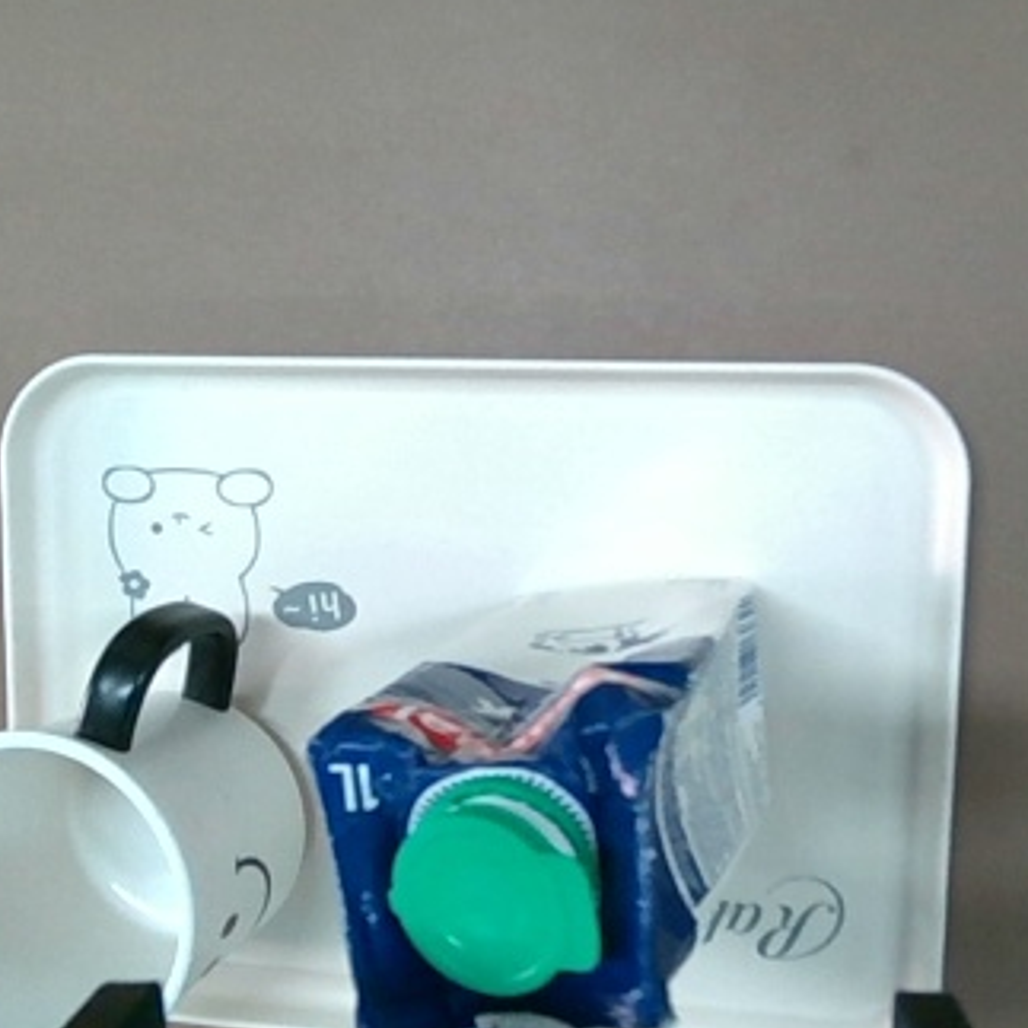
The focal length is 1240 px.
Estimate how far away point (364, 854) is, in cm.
19.2
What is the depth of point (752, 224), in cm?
36.5
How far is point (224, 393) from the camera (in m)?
0.391
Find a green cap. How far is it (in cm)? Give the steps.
Location: (498, 873)
Edges: (488, 768), (498, 993)
Apparent size = √((498 - 488)² + (993 - 768)²) = 225 px
Actual size ≈ 3.3 cm
Distance from the camera = focal length × actual size / apparent size = 1240 × 3.3 / 225 = 18.2 cm
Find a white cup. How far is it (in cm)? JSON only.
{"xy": [52, 870], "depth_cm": 38.5}
